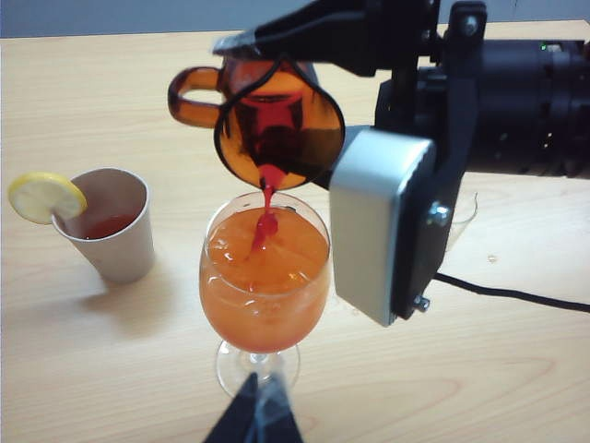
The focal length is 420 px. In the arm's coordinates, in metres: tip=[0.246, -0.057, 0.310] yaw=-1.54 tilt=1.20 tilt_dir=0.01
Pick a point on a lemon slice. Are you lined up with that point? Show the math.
Lemon slice: at (41, 196)
Going straight down, the gripper lands: below the picture
Offset right in the picture ≈ -0.185 m
Offset up in the picture ≈ 0.190 m
Picture right, in the arm's axes = (cos(yaw), sin(yaw)) = (cos(-1.54), sin(-1.54)) = (0.031, -1.000)
Picture up, in the arm's axes = (-sin(yaw), cos(yaw)) = (1.000, 0.031)
Move = offset right · picture right + offset up · picture up = -0.185 · (0.031, -1.000) + 0.190 · (1.000, 0.031) = (0.184, 0.191) m
Target = tip + move = (0.246, -0.057) + (0.184, 0.191) = (0.430, 0.134) m
Distance to move = √(0.184² + 0.191²) = 0.265 m
Lined up (within 0.02 m)? 0.265 ≥ 0.02, so no
